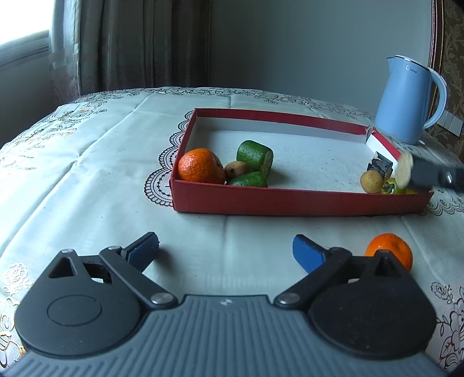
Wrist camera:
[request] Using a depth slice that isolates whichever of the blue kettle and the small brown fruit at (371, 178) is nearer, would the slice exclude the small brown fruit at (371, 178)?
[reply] no
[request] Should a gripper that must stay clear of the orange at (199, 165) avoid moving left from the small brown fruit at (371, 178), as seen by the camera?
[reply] yes
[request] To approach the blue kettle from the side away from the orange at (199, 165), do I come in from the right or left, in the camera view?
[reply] right
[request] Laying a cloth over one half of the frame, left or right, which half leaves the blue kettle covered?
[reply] right
